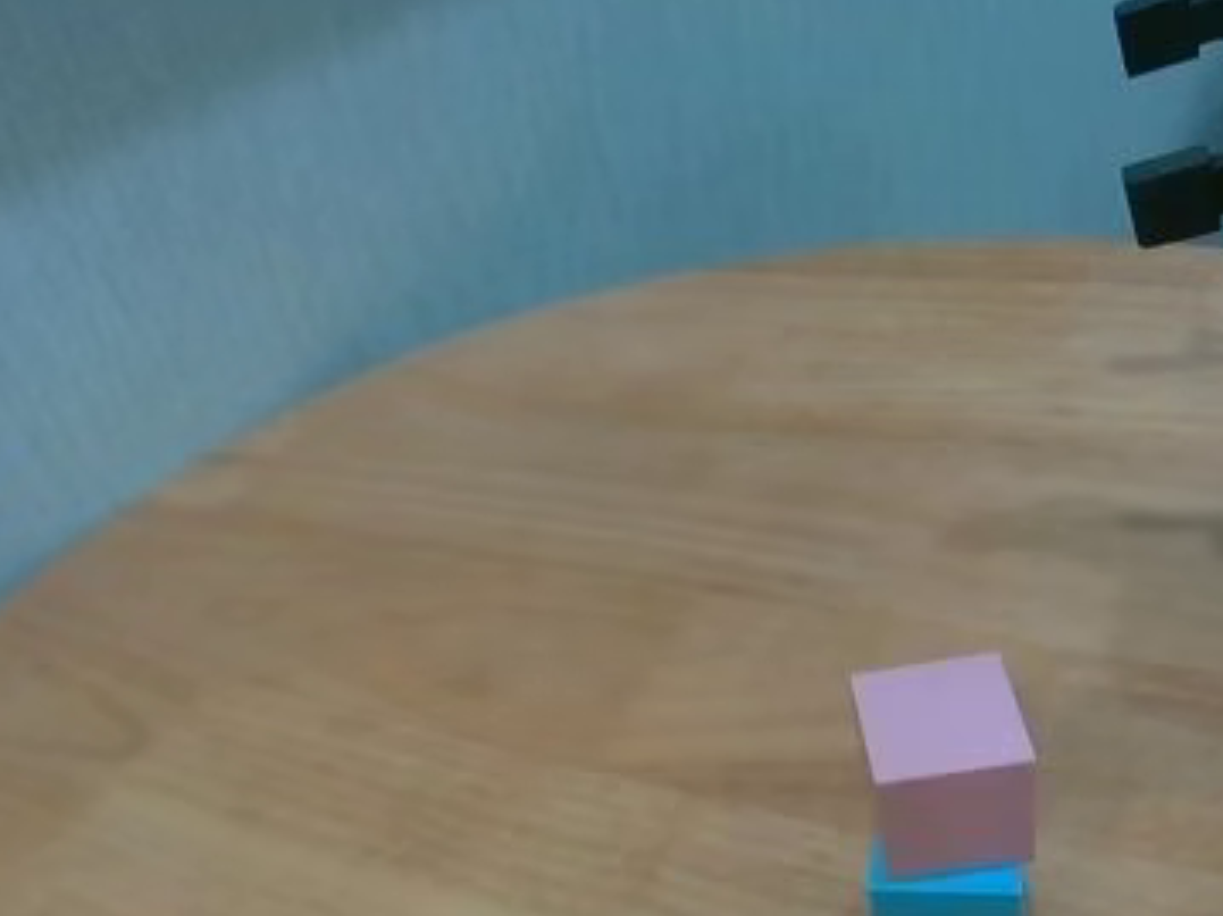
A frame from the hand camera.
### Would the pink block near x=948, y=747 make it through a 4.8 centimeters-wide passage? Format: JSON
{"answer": true}

